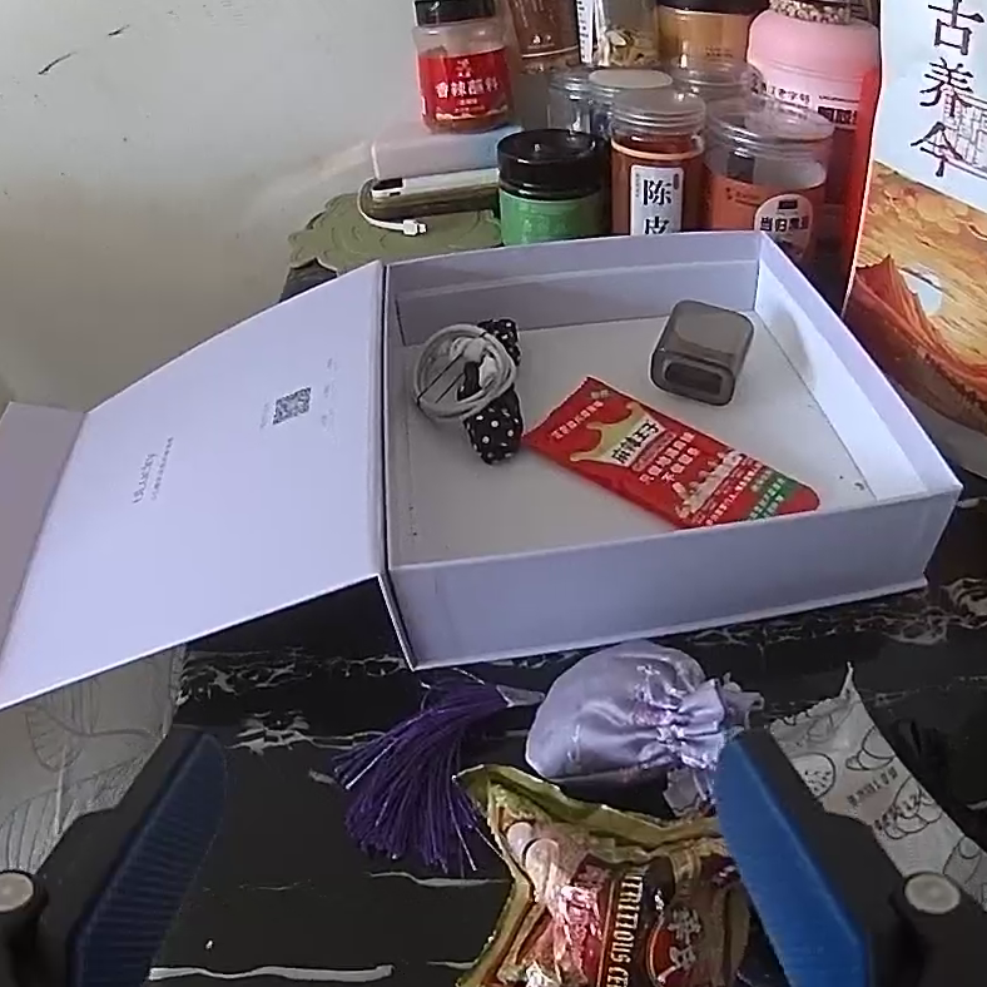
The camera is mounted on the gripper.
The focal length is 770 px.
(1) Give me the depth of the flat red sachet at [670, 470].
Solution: Somewhere near 34.3 cm.
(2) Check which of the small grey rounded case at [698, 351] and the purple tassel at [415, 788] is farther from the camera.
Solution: The small grey rounded case.
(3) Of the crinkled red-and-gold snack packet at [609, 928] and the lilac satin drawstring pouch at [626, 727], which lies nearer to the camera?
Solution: The crinkled red-and-gold snack packet is closest.
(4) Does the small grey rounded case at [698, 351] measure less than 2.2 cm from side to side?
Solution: Nope
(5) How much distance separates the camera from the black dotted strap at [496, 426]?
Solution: That's 36.2 cm.
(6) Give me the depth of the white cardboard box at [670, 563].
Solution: Somewhere near 26.8 cm.
